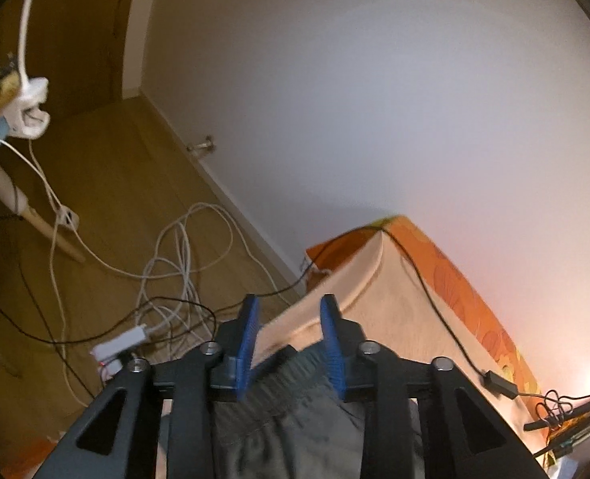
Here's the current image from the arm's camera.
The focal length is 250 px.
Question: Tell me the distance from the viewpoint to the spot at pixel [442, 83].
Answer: Approximately 0.200 m.

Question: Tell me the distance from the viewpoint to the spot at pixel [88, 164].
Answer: Approximately 0.528 m.

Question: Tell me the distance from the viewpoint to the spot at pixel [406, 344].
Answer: Approximately 0.181 m.

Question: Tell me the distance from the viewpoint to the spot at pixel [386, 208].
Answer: Approximately 0.331 m.

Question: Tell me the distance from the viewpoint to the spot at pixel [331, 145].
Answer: Approximately 0.348 m.

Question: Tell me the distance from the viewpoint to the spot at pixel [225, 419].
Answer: Approximately 0.102 m.

